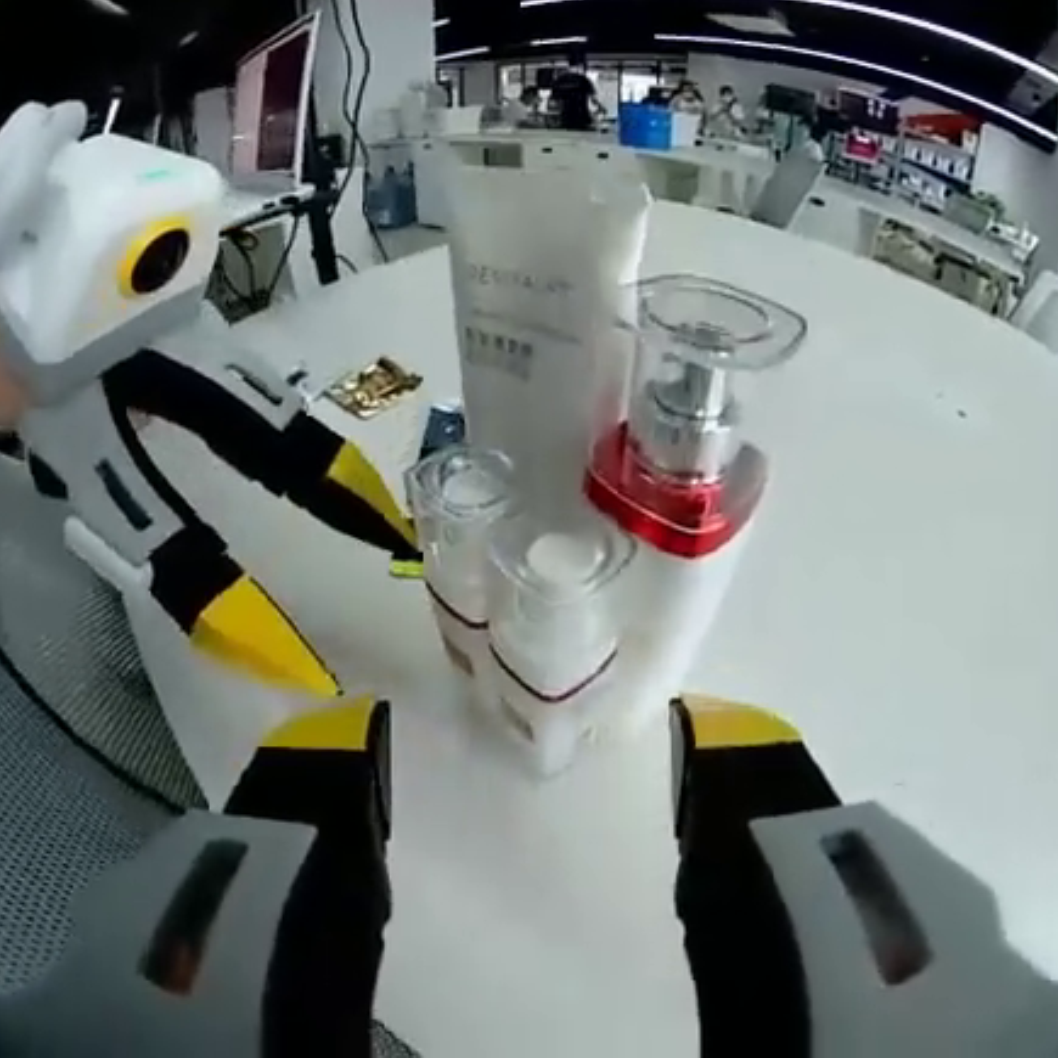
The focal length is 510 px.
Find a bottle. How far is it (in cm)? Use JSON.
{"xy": [677, 480], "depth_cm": 10.6}
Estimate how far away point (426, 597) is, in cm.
24.2
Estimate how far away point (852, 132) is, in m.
3.240
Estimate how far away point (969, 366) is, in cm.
46.0
